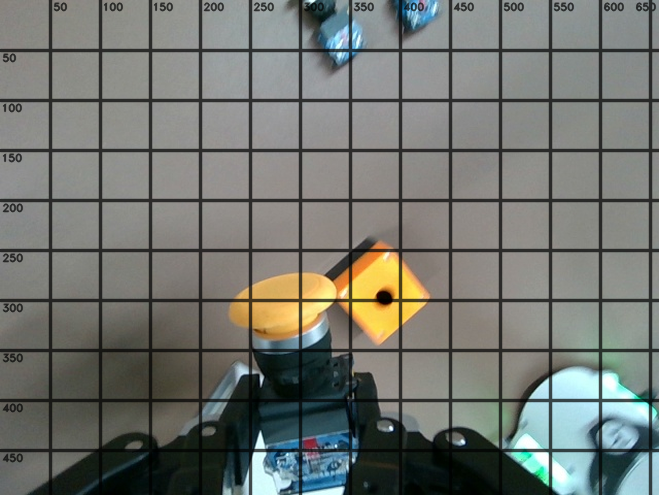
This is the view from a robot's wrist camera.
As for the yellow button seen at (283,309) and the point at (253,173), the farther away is the point at (253,173).
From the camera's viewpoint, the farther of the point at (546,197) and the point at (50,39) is the point at (546,197).
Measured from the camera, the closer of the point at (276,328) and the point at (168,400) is the point at (276,328).
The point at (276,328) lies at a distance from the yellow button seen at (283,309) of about 7 mm.
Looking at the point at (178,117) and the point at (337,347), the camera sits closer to the point at (178,117).
